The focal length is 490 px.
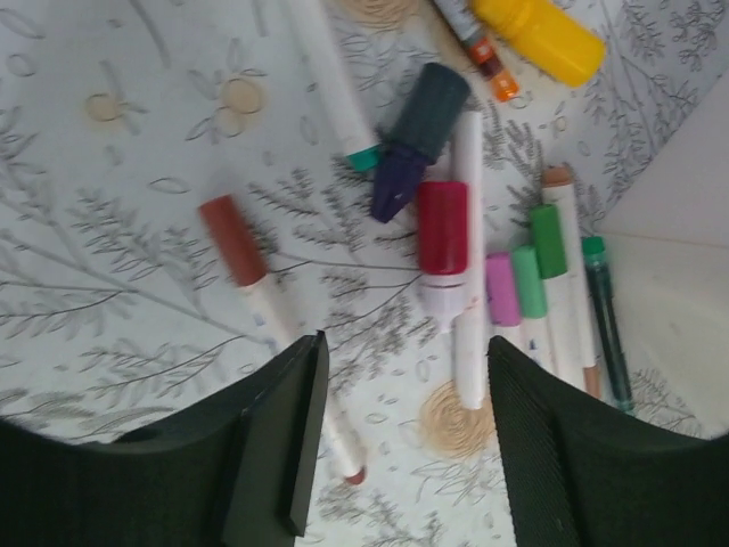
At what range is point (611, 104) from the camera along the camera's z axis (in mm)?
211

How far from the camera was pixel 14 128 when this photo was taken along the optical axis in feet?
0.51

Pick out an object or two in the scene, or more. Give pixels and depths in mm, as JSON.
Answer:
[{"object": "red-capped marker", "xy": [443, 228], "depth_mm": 181}, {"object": "brown-capped marker", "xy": [252, 268], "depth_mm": 172}]

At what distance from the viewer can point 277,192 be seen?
0.18 metres

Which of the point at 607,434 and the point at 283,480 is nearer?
the point at 607,434

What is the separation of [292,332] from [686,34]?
0.23m

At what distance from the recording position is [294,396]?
0.11 m

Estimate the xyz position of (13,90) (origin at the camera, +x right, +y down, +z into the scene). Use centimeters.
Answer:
(-10.3, -5.4, 15.5)

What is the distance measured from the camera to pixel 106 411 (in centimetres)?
17.7

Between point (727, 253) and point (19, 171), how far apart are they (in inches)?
9.10

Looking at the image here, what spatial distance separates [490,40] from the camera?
0.624 ft

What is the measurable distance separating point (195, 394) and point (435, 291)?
96mm

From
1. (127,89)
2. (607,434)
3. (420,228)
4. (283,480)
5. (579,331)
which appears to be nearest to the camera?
(607,434)

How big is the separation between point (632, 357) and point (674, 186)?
9.0 centimetres

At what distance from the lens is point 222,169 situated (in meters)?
0.17

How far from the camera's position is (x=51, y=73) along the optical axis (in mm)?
156

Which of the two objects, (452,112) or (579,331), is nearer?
(452,112)

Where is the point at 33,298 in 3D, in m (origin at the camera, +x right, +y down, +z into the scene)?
(-0.104, 0.008, 0.165)
